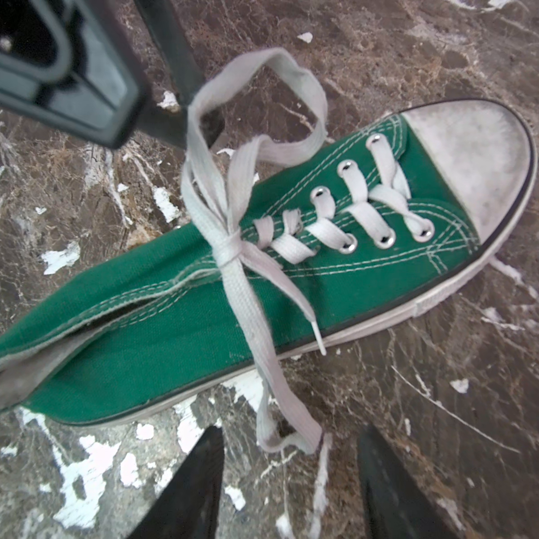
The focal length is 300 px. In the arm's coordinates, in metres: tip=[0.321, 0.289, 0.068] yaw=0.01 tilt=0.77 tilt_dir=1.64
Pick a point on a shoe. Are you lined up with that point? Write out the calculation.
Shoe: pixel (304, 261)
Spot straight below the gripper: (291, 424)
Error right in the image ~ 0.008 m
Error up in the image ~ 0.064 m
Image right, in the arm's axes = (cos(yaw), sin(yaw)) = (cos(0.01), sin(0.01)) = (1.000, 0.010)
Image up, in the arm's axes = (-sin(yaw), cos(yaw)) = (-0.010, 1.000)
Move = error right * image right + error up * image up = 0.008 * (1.000, 0.010) + 0.064 * (-0.010, 1.000) = (0.007, 0.064) m
New position = tip + move = (0.321, 0.289) + (0.007, 0.064) = (0.328, 0.353) m
Length of the move = sqrt(0.007**2 + 0.064**2) = 0.064 m
Lined up (within 0.02 m)? 0.064 >= 0.02, so no
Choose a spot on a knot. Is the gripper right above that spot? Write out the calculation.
Knot: pixel (226, 251)
Spot straight below the gripper: (291, 424)
Error right in the image ~ -0.019 m
Error up in the image ~ 0.057 m
Image right, in the arm's axes = (cos(yaw), sin(yaw)) = (cos(0.01), sin(0.01)) = (1.000, 0.010)
Image up, in the arm's axes = (-sin(yaw), cos(yaw)) = (-0.010, 1.000)
Move = error right * image right + error up * image up = -0.019 * (1.000, 0.010) + 0.057 * (-0.010, 1.000) = (-0.020, 0.057) m
New position = tip + move = (0.321, 0.289) + (-0.020, 0.057) = (0.301, 0.346) m
Length of the move = sqrt((-0.020)**2 + 0.057**2) = 0.060 m
Lined up (within 0.02 m)? 0.060 >= 0.02, so no
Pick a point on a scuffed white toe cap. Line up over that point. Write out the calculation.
Scuffed white toe cap: pixel (475, 139)
Spot straight below the gripper: (291, 424)
Error right in the image ~ 0.088 m
Error up in the image ~ 0.115 m
Image right, in the arm's axes = (cos(yaw), sin(yaw)) = (cos(0.01), sin(0.01)) = (1.000, 0.010)
Image up, in the arm's axes = (-sin(yaw), cos(yaw)) = (-0.010, 1.000)
Move = error right * image right + error up * image up = 0.088 * (1.000, 0.010) + 0.115 * (-0.010, 1.000) = (0.087, 0.116) m
New position = tip + move = (0.321, 0.289) + (0.087, 0.116) = (0.408, 0.405) m
Length of the move = sqrt(0.087**2 + 0.116**2) = 0.145 m
Lined up already (within 0.02 m)? 0.145 >= 0.02, so no
